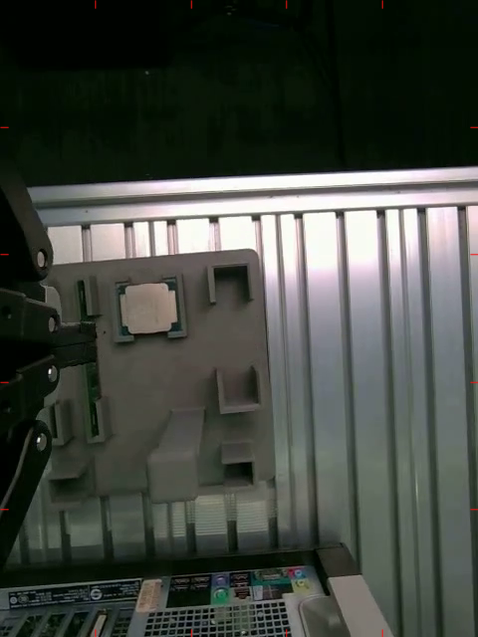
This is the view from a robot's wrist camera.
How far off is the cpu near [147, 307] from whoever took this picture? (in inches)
It's about 13.7 inches away.
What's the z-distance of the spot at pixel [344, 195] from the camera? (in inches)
14.8 inches, roughly.
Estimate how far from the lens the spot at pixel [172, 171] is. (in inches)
The spot at pixel [172, 171] sits about 46.5 inches away.
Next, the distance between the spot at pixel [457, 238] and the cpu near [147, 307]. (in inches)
My estimate is 11.9 inches.
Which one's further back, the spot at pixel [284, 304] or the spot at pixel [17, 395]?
I think the spot at pixel [284, 304].
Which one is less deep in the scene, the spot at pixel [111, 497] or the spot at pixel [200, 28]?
That's the spot at pixel [111, 497].
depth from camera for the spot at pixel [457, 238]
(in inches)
That's 14.9 inches.
